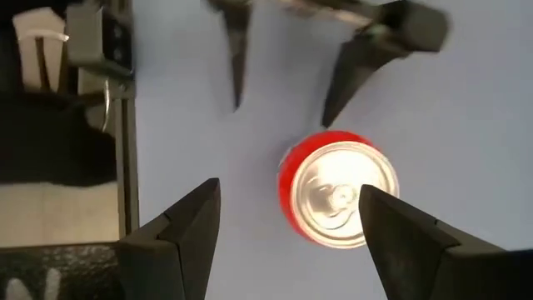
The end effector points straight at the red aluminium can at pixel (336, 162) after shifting 2.2 cm right and 0.3 cm up.
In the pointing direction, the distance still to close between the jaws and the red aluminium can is 2.7 cm.
